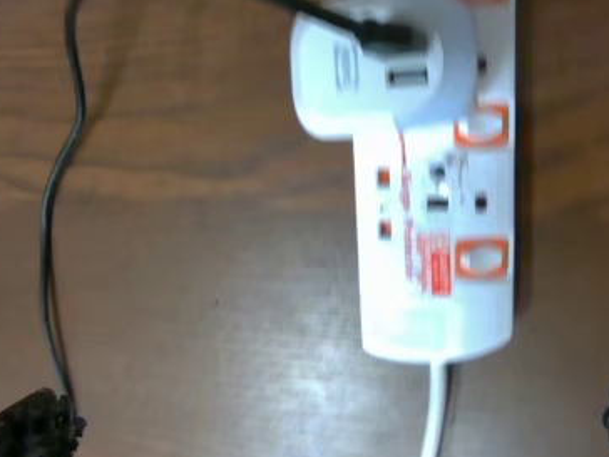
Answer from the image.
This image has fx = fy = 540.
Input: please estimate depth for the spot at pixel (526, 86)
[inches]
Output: The spot at pixel (526, 86) sits about 8.9 inches away.
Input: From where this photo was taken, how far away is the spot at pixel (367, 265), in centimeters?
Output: Somewhere near 24.0 centimeters.
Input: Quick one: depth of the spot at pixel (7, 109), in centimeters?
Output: Approximately 32.7 centimeters.
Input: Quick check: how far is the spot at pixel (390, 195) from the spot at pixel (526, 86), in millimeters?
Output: Just about 74 millimeters.
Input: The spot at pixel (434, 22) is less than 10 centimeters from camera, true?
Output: No.
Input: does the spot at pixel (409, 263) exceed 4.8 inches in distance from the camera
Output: Yes.
